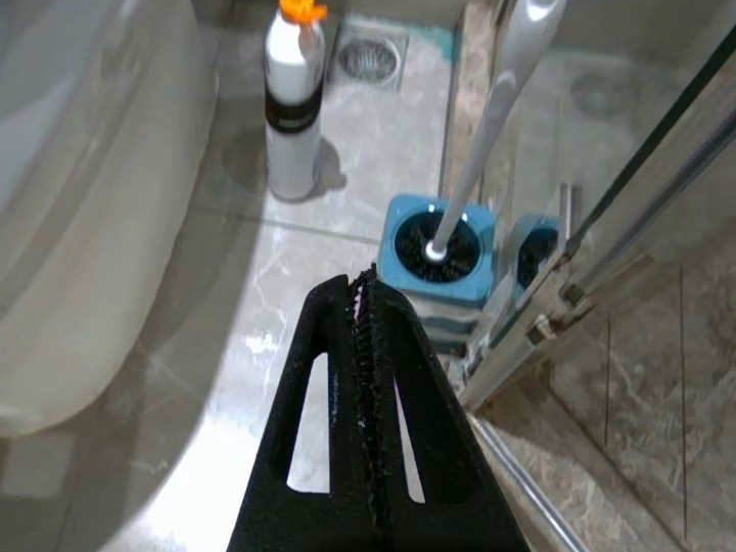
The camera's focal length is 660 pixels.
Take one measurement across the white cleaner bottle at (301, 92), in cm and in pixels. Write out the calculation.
Real span ≈ 5.5 cm
Edge pixels: (266, 91), (321, 93)
Apparent span = sqrt((321 - 266)^2 + (93 - 91)^2) = 55 px
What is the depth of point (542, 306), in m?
0.440
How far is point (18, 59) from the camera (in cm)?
37.9
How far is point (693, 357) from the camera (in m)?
0.681
